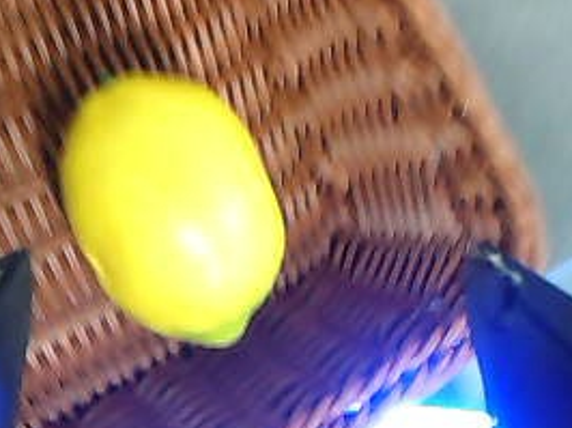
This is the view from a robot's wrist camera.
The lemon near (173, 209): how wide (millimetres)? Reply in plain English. Around 56mm, I'd say.
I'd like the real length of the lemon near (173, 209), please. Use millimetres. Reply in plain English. About 81mm.
